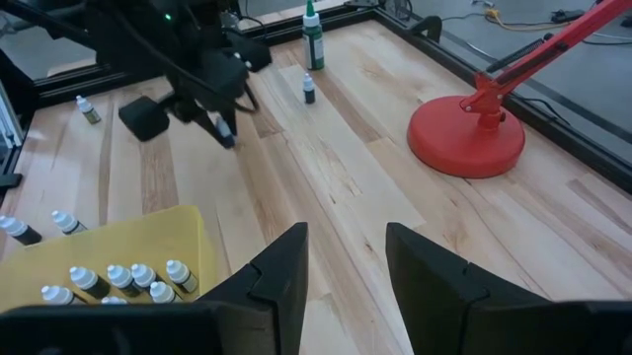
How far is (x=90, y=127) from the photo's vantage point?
1.799 feet

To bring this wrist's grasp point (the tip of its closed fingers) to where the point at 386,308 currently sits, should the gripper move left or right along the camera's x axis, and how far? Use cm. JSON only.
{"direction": "right", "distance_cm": 5.5}

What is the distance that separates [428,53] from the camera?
613mm

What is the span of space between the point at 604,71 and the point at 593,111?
1.649 ft

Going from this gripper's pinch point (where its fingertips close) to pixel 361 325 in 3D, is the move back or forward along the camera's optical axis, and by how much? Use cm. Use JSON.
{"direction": "forward", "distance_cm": 18.4}

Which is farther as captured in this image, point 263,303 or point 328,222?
point 328,222

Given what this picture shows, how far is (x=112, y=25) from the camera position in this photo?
252 mm

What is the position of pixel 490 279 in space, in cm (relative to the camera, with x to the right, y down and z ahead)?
(3.6, 2.1, 6.6)

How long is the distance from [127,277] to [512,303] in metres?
0.34

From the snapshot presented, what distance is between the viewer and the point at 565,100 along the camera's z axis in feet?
6.24

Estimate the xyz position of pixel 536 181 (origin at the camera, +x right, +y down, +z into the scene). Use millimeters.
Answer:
(267, 3, 388)

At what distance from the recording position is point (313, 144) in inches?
18.47

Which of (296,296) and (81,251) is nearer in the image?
(296,296)

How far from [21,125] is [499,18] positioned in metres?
3.25

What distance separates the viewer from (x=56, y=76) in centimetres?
64.5

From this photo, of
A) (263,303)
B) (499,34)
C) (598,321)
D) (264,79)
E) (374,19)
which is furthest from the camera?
(499,34)

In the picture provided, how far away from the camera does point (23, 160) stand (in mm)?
502

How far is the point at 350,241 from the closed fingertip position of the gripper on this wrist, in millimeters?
252

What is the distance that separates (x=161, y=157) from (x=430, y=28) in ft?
1.84

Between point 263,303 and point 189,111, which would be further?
point 189,111

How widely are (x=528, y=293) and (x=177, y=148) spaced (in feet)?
1.65

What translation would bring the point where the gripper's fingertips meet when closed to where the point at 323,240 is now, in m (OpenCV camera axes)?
(-0.004, 0.050, 0.249)

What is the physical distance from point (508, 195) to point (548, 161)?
0.289 ft

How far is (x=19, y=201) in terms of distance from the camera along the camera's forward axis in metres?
0.44

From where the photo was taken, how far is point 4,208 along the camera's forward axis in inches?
17.07

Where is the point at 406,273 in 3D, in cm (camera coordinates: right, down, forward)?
(2.4, 2.6, 8.7)

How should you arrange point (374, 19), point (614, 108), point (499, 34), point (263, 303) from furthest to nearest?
1. point (499, 34)
2. point (614, 108)
3. point (374, 19)
4. point (263, 303)
